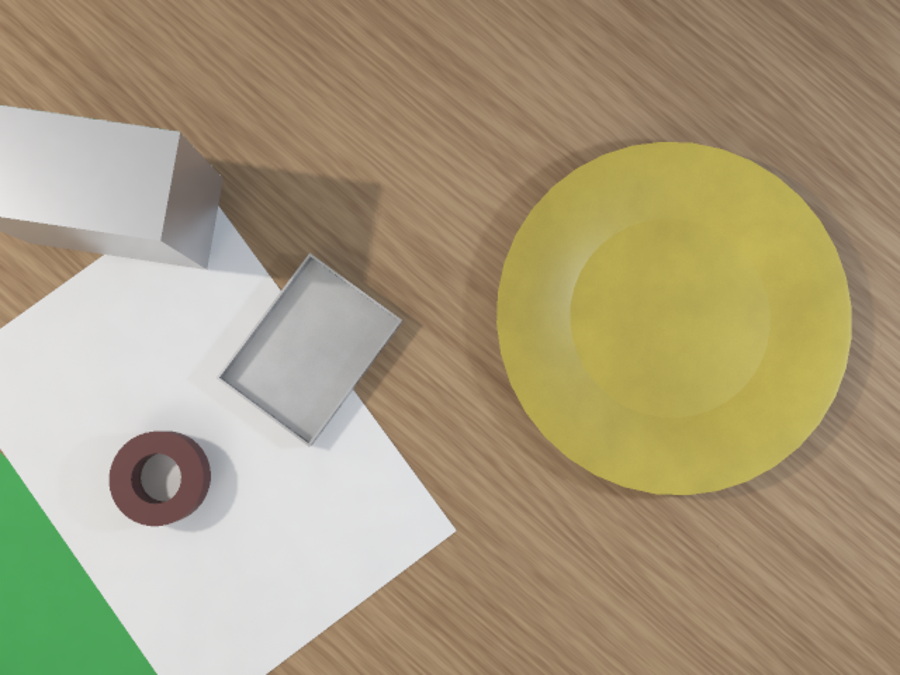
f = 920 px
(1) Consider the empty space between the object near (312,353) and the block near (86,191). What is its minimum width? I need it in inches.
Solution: 2.0 in
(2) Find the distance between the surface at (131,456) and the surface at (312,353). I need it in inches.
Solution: 5.2 in
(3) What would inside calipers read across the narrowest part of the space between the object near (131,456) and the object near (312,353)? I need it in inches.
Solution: 1.7 in
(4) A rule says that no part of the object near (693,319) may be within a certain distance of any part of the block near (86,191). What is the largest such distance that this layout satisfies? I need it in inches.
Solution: 7.7 in
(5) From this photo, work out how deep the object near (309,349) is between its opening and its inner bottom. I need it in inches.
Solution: 0.4 in
